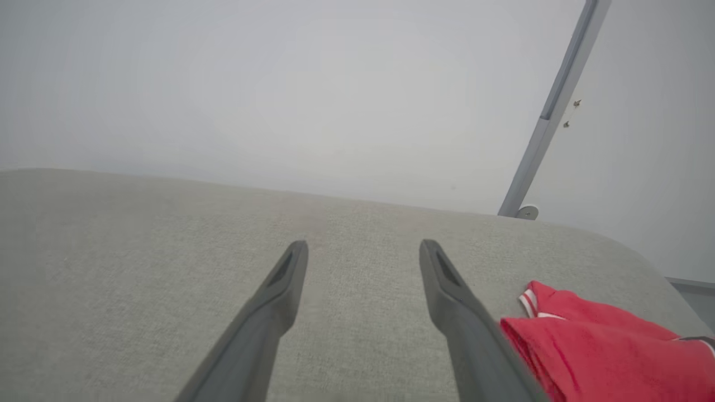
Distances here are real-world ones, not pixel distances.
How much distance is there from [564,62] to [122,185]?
70.7cm

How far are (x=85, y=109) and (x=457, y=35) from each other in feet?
2.203

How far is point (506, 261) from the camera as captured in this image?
0.300 metres

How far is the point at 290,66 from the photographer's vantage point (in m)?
0.439

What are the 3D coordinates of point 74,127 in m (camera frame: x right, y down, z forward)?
(-0.558, -0.145, 0.520)

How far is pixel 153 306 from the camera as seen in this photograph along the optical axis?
9.17 inches

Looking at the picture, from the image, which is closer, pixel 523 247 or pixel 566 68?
pixel 523 247

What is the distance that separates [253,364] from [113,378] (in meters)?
0.213

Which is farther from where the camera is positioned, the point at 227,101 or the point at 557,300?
the point at 227,101

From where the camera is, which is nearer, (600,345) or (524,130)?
(600,345)

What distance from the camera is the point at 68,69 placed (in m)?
0.458

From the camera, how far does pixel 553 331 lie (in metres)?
0.183

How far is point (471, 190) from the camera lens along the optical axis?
0.544 meters

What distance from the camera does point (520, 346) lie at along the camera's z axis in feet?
0.630

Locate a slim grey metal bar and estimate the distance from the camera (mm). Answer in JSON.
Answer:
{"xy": [553, 111], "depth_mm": 474}

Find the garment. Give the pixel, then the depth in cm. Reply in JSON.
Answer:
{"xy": [603, 345], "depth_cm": 17.6}

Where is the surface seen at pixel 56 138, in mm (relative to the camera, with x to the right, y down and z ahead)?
(-619, -127, 538)

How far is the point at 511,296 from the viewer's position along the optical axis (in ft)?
0.854

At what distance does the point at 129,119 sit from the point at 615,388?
2.399 feet
